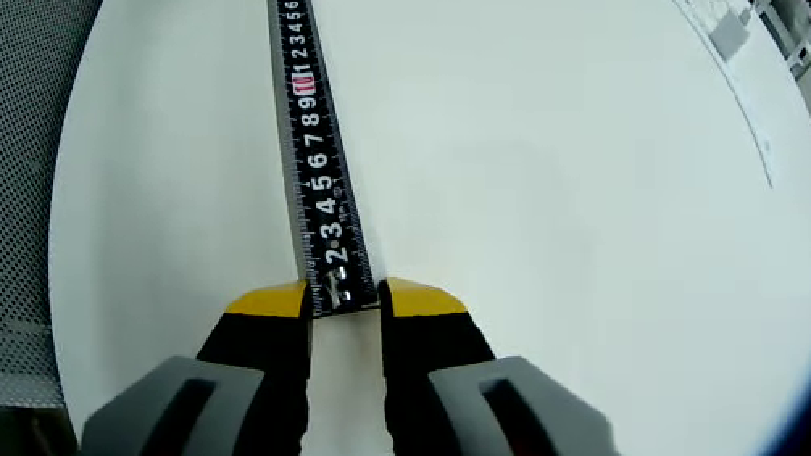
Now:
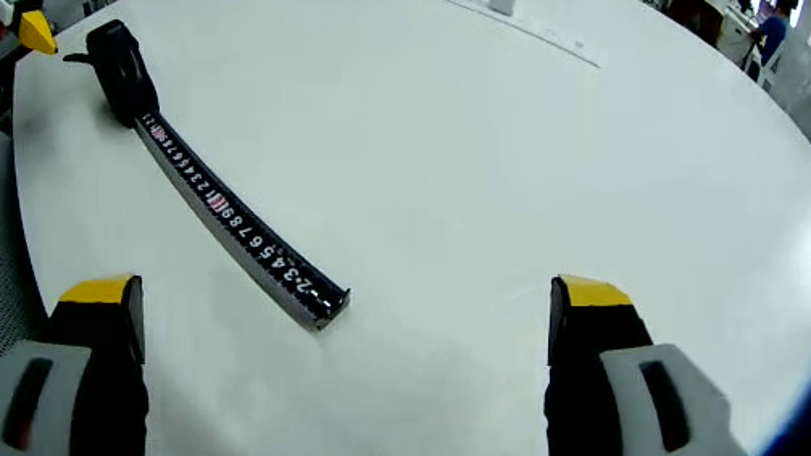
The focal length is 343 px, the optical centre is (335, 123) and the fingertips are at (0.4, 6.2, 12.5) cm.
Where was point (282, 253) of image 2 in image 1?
[339, 197]
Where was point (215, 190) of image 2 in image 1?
[309, 66]
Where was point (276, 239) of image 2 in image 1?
[343, 171]
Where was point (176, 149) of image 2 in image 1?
out of view
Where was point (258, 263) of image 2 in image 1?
[302, 192]
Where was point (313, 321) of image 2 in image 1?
[315, 311]
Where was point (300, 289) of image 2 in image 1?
[329, 257]
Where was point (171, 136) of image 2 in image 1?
out of view
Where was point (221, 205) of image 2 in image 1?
[306, 88]
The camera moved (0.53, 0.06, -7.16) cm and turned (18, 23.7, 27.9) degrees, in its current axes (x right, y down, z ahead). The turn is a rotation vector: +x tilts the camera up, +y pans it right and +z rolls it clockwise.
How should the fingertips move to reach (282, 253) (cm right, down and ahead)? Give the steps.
Same point in image 1: (339, 197)
Lens distortion: too large to triangulate
Depth by eye ≈ 18.0 cm
Right of the camera ≈ -2.9 cm
Down from the camera ≈ 7.3 cm
From the fingertips = (right, down, depth) - fingertips = (-2.9, 7.3, 18.0) - (0.4, 6.2, 12.5) = (-3.3, 1.1, 5.5) cm
Between the fingers? no
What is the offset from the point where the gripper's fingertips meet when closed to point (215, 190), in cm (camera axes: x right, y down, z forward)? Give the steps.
Same point in image 1: (309, 66)
Lens distortion: too large to triangulate
Depth by eye ≈ 21.4 cm
Right of the camera ≈ -8.0 cm
Down from the camera ≈ 4.5 cm
From the fingertips = (right, down, depth) - fingertips = (-8.0, 4.5, 21.4) - (0.4, 6.2, 12.5) = (-8.4, -1.7, 8.9) cm
Between the fingers? no
